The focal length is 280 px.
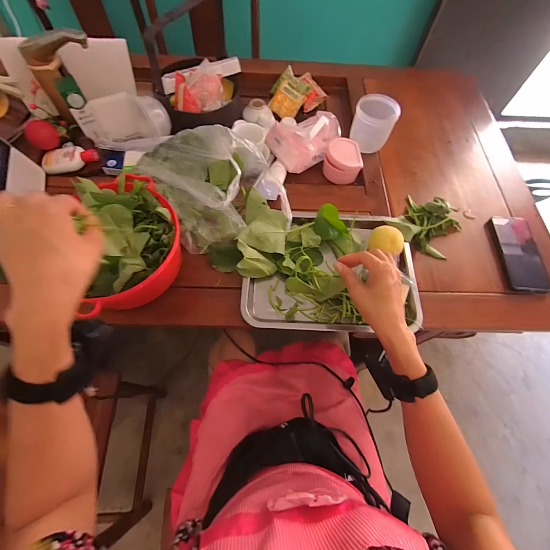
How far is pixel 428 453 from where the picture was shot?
368 millimetres

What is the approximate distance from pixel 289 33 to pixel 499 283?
1.531 meters

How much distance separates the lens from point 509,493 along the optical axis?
41.29 inches

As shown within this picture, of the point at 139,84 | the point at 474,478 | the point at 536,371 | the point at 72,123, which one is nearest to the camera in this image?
the point at 474,478

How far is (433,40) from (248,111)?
37.85 inches

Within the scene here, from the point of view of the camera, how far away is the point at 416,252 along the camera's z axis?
56.0 cm

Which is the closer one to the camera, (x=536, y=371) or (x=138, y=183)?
(x=138, y=183)

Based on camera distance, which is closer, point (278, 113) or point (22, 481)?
point (22, 481)

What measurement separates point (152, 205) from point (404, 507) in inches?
26.31

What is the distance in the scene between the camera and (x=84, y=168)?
65.4cm

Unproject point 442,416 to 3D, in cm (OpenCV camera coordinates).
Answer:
(21.8, 18.6, 36.5)

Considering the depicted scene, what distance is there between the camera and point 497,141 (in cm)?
73.4

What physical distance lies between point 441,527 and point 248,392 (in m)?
0.372

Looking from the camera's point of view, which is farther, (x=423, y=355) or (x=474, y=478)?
(x=423, y=355)

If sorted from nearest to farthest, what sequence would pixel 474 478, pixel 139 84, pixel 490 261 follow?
pixel 474 478 < pixel 490 261 < pixel 139 84

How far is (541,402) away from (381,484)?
3.623 feet

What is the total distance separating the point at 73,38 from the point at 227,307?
577 millimetres

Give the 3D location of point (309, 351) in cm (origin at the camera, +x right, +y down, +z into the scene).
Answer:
(8.6, 19.1, 69.5)

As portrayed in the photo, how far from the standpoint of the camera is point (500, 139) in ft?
2.423

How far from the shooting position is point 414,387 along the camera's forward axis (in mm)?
354

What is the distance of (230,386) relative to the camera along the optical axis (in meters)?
0.592

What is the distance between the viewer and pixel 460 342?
3.956 ft

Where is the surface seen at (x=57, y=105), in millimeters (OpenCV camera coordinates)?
(-505, -391, 665)
